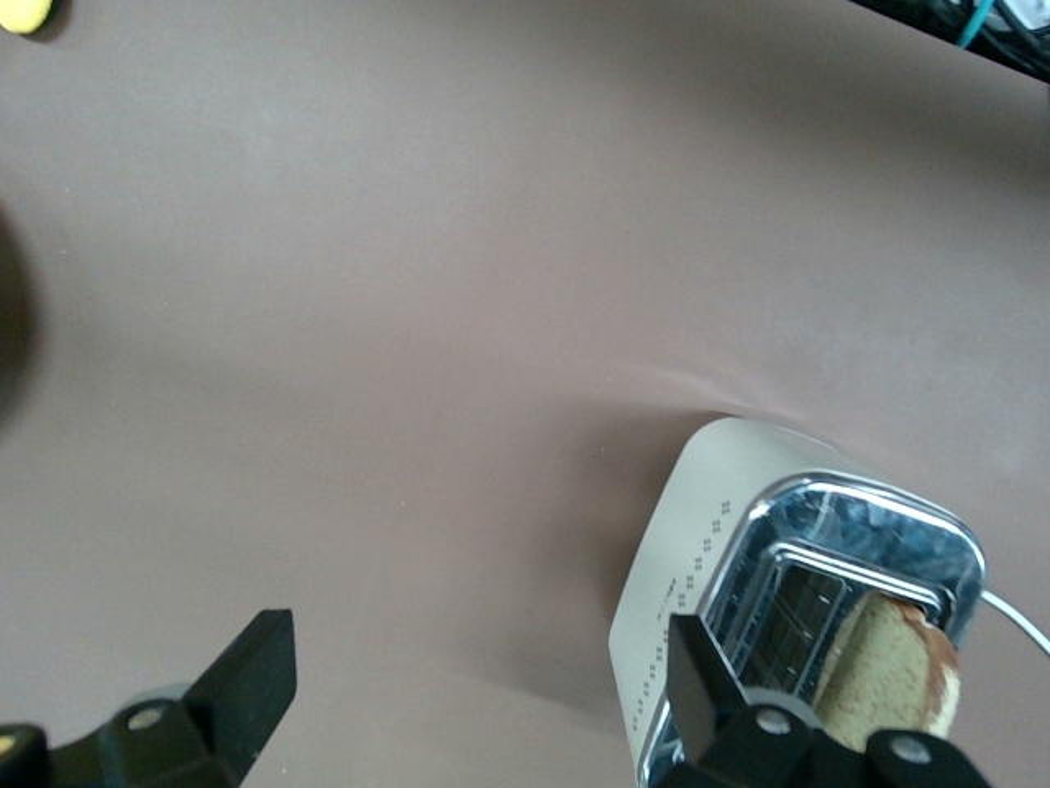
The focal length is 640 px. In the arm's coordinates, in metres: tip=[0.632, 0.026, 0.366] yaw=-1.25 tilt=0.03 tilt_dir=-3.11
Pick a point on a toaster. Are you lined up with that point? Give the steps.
Toaster: at (724, 544)
Where the gripper would land: (516, 403)
Error right in the image ≈ 0.125 m
Error up in the image ≈ -0.059 m
Image right, in the arm's axes = (cos(yaw), sin(yaw)) = (cos(-1.25), sin(-1.25)) = (0.315, -0.949)
Image up, in the arm's axes = (-sin(yaw), cos(yaw)) = (0.949, 0.315)
Move = error right × image right + error up × image up = 0.125 × (0.315, -0.949) + (-0.059) × (0.949, 0.315) = (-0.017, -0.137) m
Target = tip + move = (0.632, 0.026) + (-0.017, -0.137) = (0.615, -0.111) m
Length of the move = √((-0.017)² + (-0.137)²) = 0.138 m
Lined up (within 0.02 m)? 0.138 ≥ 0.02, so no
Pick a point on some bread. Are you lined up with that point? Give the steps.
Bread: at (891, 673)
Where the gripper would land: (516, 403)
Error right in the image ≈ 0.212 m
Error up in the image ≈ -0.124 m
Image right, in the arm's axes = (cos(yaw), sin(yaw)) = (cos(-1.25), sin(-1.25)) = (0.315, -0.949)
Image up, in the arm's axes = (-sin(yaw), cos(yaw)) = (0.949, 0.315)
Move = error right × image right + error up × image up = 0.212 × (0.315, -0.949) + (-0.124) × (0.949, 0.315) = (-0.051, -0.240) m
Target = tip + move = (0.632, 0.026) + (-0.051, -0.240) = (0.581, -0.214) m
Length of the move = √((-0.051)² + (-0.240)²) = 0.245 m
Lined up (within 0.02 m)? 0.245 ≥ 0.02, so no
